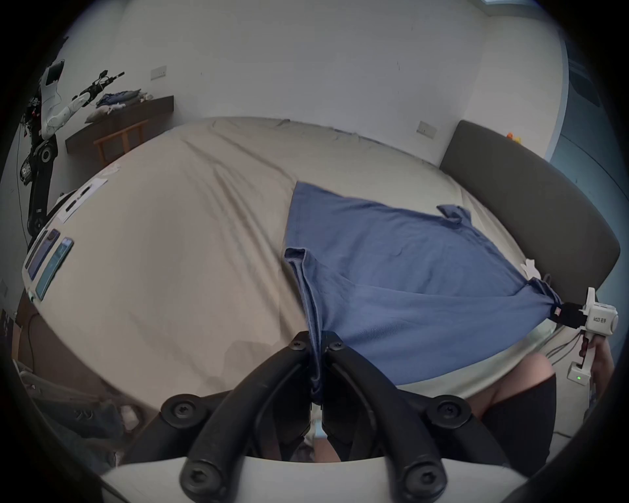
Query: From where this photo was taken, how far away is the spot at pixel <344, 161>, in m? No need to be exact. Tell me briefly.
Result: I'd estimate 0.64 m.
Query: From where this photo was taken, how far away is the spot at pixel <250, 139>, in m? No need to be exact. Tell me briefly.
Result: I'd estimate 0.66 m.
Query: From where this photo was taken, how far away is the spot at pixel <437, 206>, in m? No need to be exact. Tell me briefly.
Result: I'd estimate 0.55 m.
